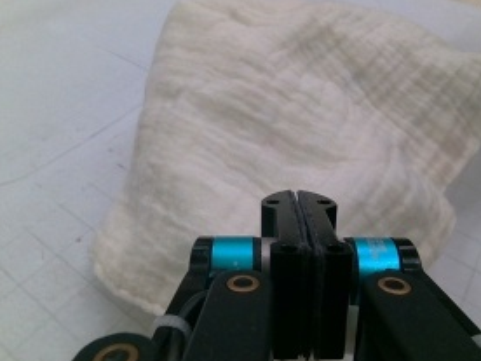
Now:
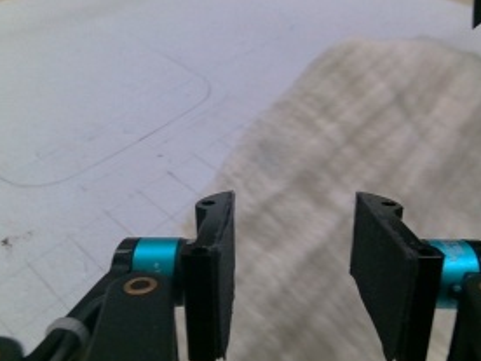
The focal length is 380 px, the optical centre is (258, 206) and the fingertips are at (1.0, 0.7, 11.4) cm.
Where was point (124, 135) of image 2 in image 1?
[76, 133]
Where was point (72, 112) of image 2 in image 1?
[26, 114]
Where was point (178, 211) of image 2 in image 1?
[129, 200]
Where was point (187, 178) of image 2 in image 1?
[136, 169]
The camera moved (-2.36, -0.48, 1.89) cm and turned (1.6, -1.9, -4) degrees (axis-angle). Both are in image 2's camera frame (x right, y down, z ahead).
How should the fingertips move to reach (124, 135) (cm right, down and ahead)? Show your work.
In image 1: (76, 133)
Lens distortion: small
Corrected for the turn = (76, 133) rotated by (-1.6, 1.9, 4) degrees = (97, 133)
Shift in x = 97 - 124 = -27 px
Pixels from centre = 97 - 258 = -161 px
Depth = (focal length · move right - pixels from centre · move ahead) / shift = (380 · (-2.36) - (-161) · 1.89) / (-27) = (-896.8 - (-304.29)) / (-27) = -592.51 / (-27) = 21.9 cm
Right of the camera = (x - centre x) · depth / focal length = (124 - 258) · 21.9 / 380 = -7.7 cm
Down from the camera = (y - centre y) · depth / focal length = (135 - 206) · 21.9 / 380 = -4.1 cm
Offset = (right, down, depth) - fingertips = (-7.7, -4.1, 21.9) - (1.0, 0.7, 11.4) = (-8.7, -4.8, 10.5) cm
Is that point where the fingertips would close? no
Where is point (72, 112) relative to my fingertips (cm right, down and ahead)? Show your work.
In image 1: (26, 114)
Lens distortion: small
Corrected for the turn = (26, 114) rotated by (-1.6, 1.9, 4) degrees = (51, 112)
Shift in x = 51 - 72 = -21 px
Pixels from centre = 51 - 258 = -207 px
Depth = (focal length · move right - pixels from centre · move ahead) / shift = (380 · (-2.36) - (-207) · 1.89) / (-21) = (-896.8 - (-391.23)) / (-21) = -505.57 / (-21) = 24.1 cm
Right of the camera = (x - centre x) · depth / focal length = (72 - 258) · 24.1 / 380 = -11.8 cm
Down from the camera = (y - centre y) · depth / focal length = (112 - 206) · 24.1 / 380 = -6.0 cm
Offset = (right, down, depth) - fingertips = (-11.8, -6.0, 24.1) - (1.0, 0.7, 11.4) = (-12.8, -6.7, 12.7) cm
Is that point where the fingertips would close? no
